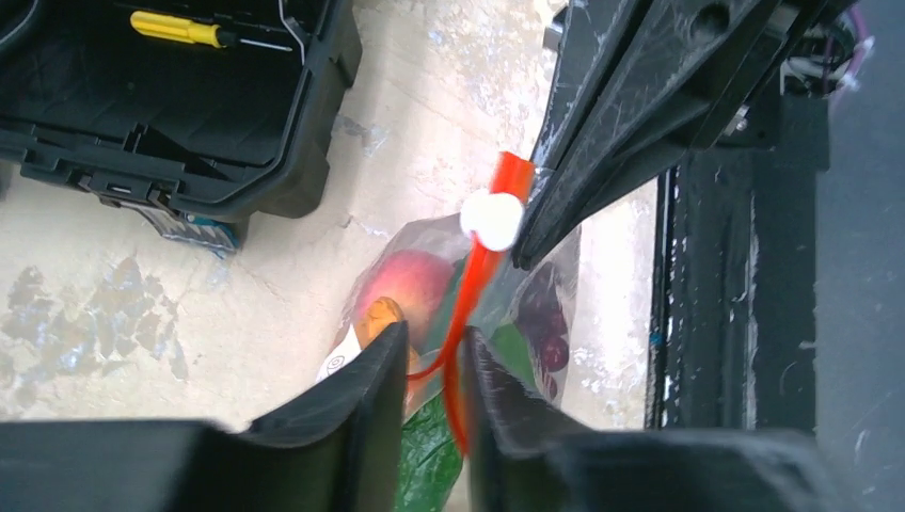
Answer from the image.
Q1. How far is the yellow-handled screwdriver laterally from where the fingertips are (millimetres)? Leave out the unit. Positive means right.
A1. -264

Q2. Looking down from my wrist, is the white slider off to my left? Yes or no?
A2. no

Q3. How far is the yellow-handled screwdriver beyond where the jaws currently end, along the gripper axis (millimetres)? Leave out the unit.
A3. 345

